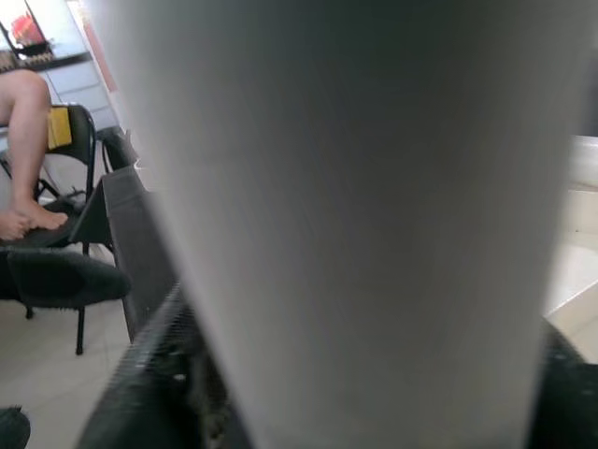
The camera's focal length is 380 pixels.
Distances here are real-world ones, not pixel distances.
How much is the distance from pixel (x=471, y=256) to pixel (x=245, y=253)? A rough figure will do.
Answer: 0.03m
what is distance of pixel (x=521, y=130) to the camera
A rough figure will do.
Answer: 0.04m
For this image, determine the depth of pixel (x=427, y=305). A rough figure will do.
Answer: 0.05m
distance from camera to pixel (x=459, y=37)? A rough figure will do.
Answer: 0.04m
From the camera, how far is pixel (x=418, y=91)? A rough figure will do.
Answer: 0.04m
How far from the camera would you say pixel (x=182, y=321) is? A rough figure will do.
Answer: 0.07m
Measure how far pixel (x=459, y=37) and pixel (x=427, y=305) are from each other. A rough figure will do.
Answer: 0.03m
